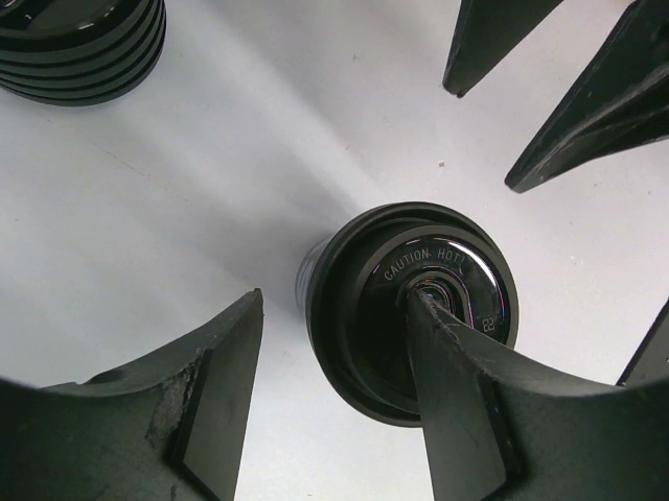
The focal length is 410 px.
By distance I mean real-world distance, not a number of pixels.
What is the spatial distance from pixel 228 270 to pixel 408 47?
182 millimetres

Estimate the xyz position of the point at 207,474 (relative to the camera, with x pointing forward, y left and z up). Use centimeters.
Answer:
(8.7, 2.8, -4.7)

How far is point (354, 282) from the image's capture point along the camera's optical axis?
0.141 m

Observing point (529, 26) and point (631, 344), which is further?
point (631, 344)

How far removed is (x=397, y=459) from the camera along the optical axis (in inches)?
10.65

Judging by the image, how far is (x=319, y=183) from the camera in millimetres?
247

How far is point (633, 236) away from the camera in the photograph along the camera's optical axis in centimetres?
34.0

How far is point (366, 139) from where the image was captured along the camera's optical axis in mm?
256

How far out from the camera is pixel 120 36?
160 millimetres

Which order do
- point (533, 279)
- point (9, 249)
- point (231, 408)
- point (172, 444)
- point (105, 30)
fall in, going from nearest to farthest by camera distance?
point (172, 444) < point (231, 408) < point (105, 30) < point (9, 249) < point (533, 279)

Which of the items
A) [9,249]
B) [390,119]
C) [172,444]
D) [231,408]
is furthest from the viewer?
[390,119]

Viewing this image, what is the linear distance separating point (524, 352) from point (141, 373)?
29.1 cm

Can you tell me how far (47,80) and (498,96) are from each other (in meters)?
0.266

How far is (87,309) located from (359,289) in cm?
15.2

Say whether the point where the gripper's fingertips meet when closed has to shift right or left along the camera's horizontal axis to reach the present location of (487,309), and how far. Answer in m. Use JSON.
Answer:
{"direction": "right", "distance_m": 0.059}

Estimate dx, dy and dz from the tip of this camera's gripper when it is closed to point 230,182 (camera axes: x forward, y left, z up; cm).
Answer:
(8.0, 5.9, 5.8)

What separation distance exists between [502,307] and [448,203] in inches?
5.21

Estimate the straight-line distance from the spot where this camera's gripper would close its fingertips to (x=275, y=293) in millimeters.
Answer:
97

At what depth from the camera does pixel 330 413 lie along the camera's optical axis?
25.3cm

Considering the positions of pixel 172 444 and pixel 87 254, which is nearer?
pixel 172 444

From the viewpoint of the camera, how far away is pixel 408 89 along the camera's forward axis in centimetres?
26.5

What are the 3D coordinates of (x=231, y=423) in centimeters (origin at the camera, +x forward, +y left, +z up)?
(10.5, 2.8, -4.4)

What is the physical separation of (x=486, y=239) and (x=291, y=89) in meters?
0.146

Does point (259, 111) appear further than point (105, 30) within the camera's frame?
Yes

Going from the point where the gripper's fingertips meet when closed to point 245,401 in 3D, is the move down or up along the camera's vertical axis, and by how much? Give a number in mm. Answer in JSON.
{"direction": "down", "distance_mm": 26}

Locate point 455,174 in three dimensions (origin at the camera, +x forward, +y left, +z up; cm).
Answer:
(27.8, -8.0, 5.4)

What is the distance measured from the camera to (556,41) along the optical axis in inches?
11.98
